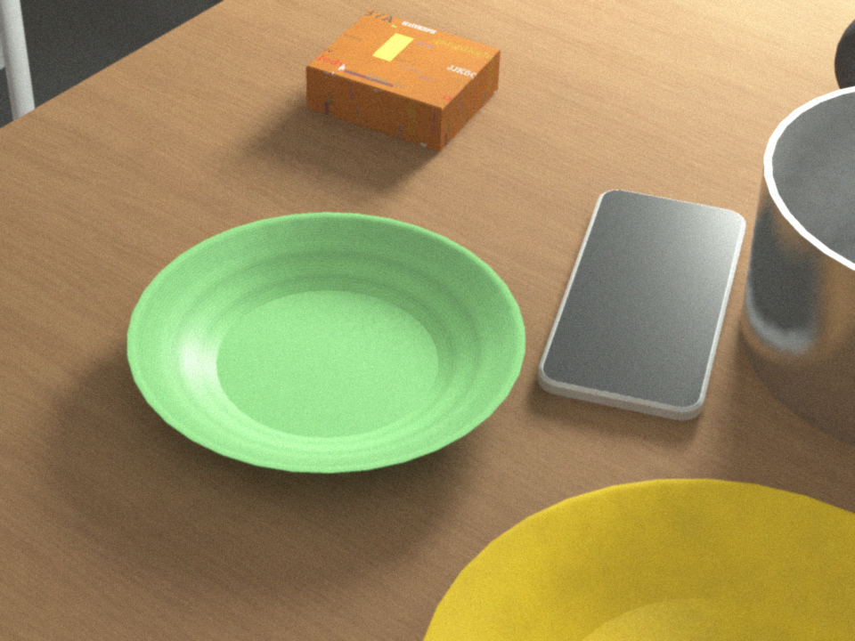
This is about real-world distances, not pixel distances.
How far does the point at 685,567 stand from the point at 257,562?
0.18 m

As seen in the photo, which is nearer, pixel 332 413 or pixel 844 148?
pixel 332 413

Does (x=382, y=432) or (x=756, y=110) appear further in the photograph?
(x=756, y=110)

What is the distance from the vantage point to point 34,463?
768 mm

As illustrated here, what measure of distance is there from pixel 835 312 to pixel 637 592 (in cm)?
15.2

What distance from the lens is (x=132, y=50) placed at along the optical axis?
102.08 inches

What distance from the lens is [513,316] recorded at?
2.687ft

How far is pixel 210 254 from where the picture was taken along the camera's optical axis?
33.55 inches

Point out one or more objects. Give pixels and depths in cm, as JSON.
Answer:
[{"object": "box", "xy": [403, 79], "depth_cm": 96.0}]

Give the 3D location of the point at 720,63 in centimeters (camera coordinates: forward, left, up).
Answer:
(103.5, -17.4, 15.2)

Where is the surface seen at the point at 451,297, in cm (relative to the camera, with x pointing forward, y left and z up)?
(84.3, -1.1, 1.1)

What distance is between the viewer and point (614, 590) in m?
0.71

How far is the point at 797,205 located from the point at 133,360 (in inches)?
13.16

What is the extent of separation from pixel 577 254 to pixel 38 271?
10.66 inches

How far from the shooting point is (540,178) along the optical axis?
3.089 feet

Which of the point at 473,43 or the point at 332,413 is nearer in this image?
the point at 332,413

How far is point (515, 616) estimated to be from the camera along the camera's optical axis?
692 mm

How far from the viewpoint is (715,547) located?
725 millimetres
